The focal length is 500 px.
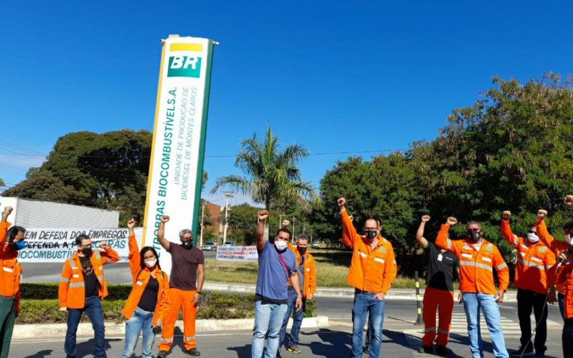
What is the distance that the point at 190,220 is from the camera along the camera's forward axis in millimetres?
10368

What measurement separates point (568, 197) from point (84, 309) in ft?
19.0

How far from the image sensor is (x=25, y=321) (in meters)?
8.68

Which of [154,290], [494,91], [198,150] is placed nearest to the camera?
[154,290]

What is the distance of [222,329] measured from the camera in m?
9.50

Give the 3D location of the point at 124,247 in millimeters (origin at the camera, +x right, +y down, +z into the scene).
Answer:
(-3698, 1563, 11378)

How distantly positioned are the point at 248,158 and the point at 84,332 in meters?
10.9

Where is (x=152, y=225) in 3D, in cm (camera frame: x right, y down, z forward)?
(-278, 97, 1034)

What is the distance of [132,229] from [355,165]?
127ft

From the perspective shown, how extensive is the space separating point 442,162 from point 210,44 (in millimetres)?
16923

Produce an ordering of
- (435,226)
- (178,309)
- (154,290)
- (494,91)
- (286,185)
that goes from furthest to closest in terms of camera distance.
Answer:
(435,226) → (494,91) → (286,185) → (178,309) → (154,290)

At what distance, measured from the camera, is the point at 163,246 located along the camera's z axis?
7.17m

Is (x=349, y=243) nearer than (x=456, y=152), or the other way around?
(x=349, y=243)

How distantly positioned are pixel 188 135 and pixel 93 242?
135 inches

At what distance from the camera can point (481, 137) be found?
2277 cm

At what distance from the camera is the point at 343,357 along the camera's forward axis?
7.42m

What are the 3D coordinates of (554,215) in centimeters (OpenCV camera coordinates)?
(1063, 145, 1976)

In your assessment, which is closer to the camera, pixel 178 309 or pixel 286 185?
pixel 178 309

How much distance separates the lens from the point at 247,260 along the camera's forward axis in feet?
75.7

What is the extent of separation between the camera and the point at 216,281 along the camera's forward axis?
64.9ft

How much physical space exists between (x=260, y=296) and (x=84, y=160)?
56.7 m

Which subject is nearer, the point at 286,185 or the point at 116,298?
the point at 116,298

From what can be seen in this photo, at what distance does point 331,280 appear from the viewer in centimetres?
2131
